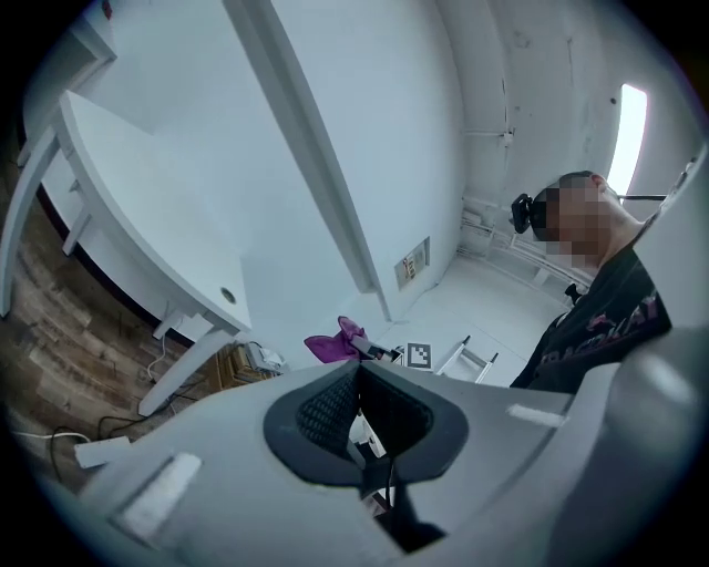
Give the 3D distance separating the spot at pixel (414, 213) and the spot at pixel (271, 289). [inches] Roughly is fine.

49in

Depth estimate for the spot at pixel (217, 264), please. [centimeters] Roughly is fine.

50cm

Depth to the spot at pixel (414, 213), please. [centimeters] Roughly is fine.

132cm

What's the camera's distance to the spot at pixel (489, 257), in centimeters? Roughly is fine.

202cm

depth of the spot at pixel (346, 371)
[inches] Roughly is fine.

4in

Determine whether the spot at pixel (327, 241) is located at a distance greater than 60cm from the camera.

Yes

